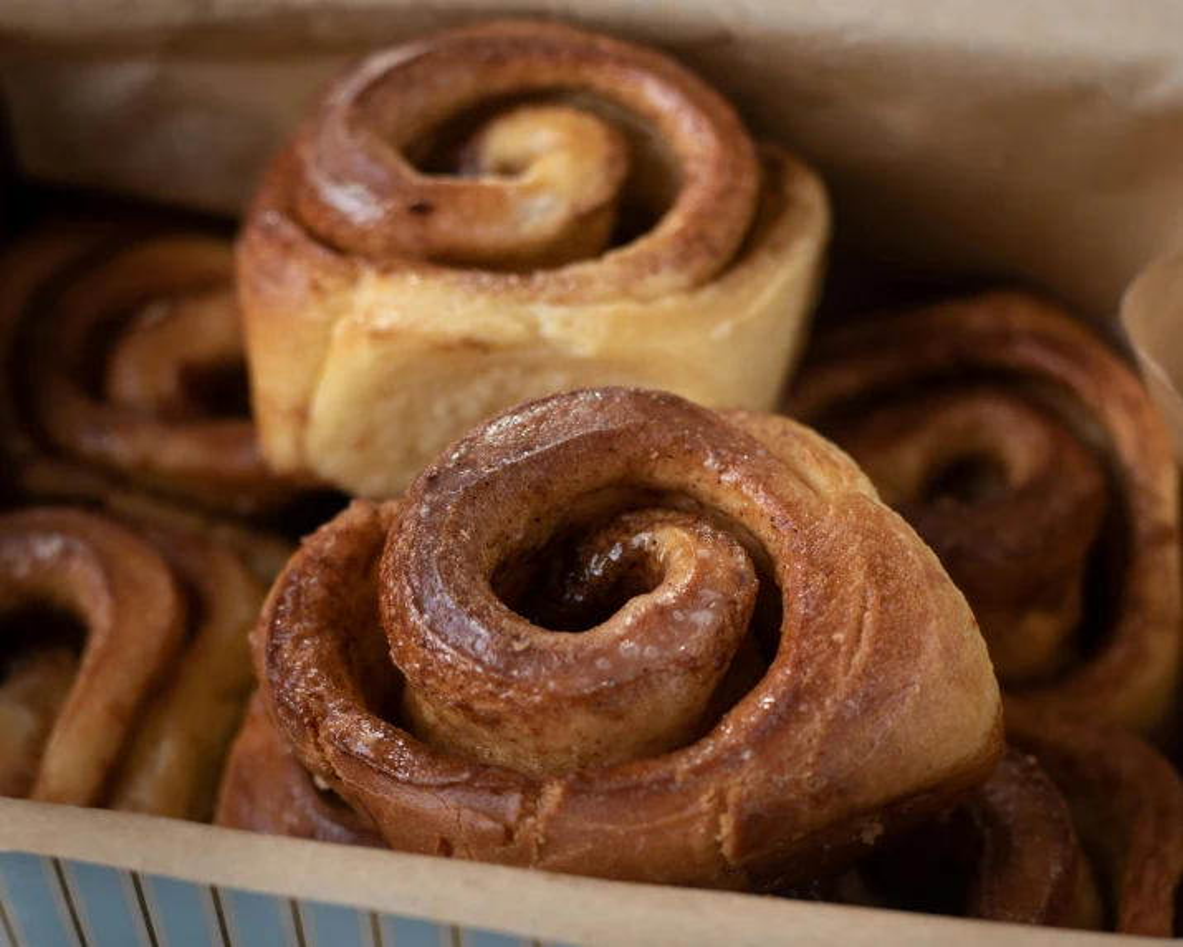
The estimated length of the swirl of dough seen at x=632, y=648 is 9.5 centimetres.
